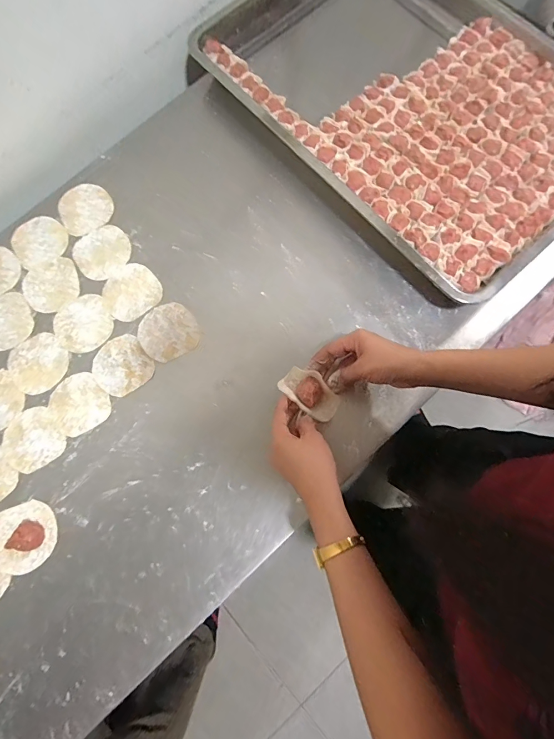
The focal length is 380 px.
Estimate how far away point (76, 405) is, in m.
0.51
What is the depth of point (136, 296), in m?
0.54
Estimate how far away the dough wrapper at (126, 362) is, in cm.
52.1
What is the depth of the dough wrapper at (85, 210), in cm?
57.6
